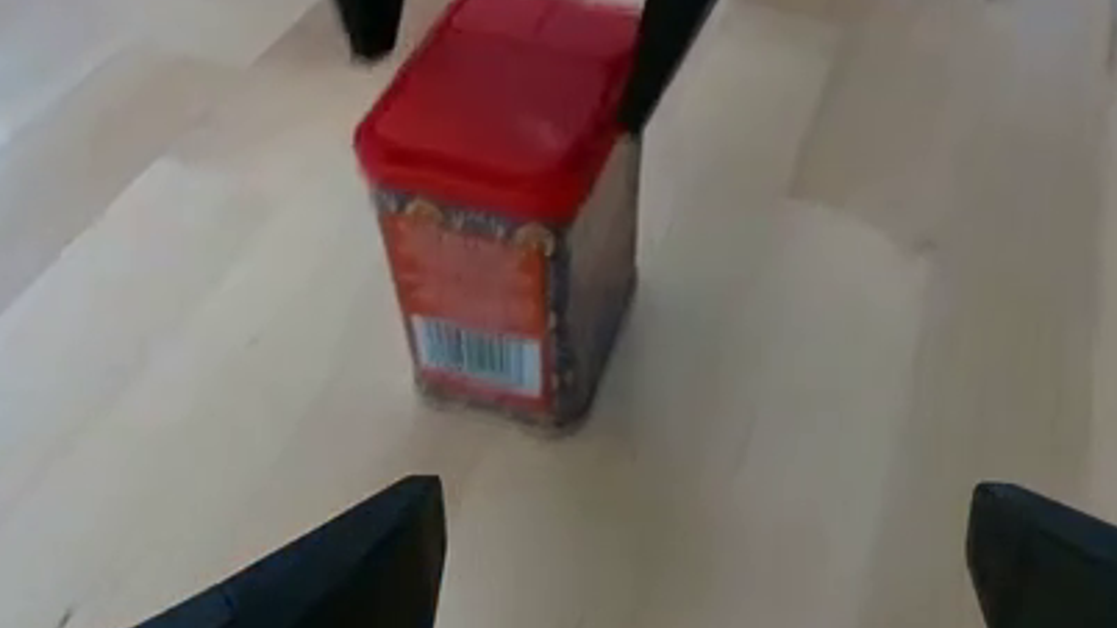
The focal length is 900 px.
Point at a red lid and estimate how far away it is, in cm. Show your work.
Position in the image: (487, 134)
Edge pixels: (395, 76), (614, 118)
Span in the image = √((614 − 395)² + (118 − 76)²) = 223 px
Actual span ≈ 4.4 cm
Distance from the camera = focal length × actual span / span in the image = 900 × 4.4 / 223 = 17.8 cm
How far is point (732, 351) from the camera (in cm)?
24.2
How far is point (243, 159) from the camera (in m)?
0.280
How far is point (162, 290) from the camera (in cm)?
24.8
